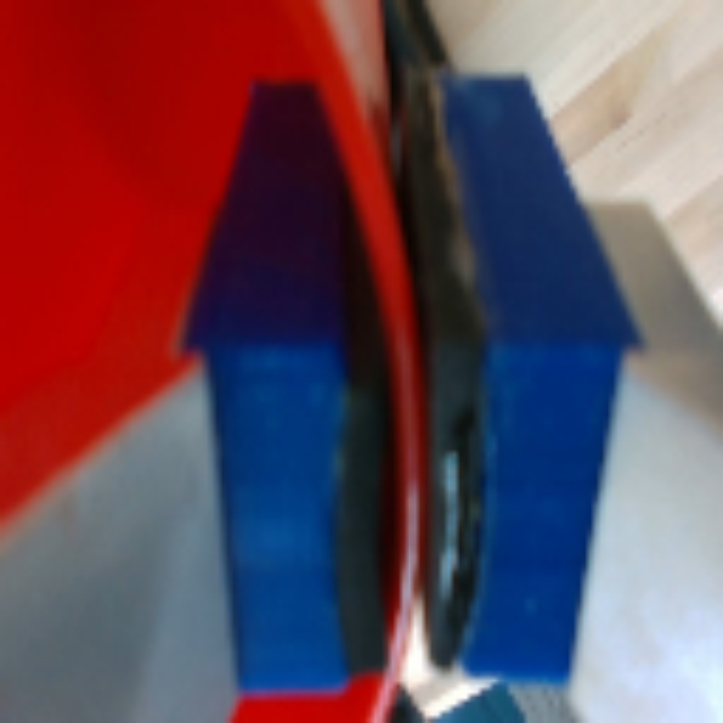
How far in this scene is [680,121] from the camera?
1.630 feet

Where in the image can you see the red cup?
(115, 257)

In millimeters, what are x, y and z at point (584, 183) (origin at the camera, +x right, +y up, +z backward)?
(163, 97, -514)

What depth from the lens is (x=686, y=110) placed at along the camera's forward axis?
19.43 inches

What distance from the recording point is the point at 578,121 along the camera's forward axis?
19.61 inches

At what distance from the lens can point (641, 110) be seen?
49.4cm

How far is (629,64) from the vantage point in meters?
0.481

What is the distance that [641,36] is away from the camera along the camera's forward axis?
18.63 inches

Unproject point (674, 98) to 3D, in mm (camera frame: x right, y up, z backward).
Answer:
(217, 136, -490)

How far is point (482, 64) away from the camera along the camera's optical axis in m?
0.481

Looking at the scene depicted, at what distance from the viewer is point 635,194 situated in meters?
0.516
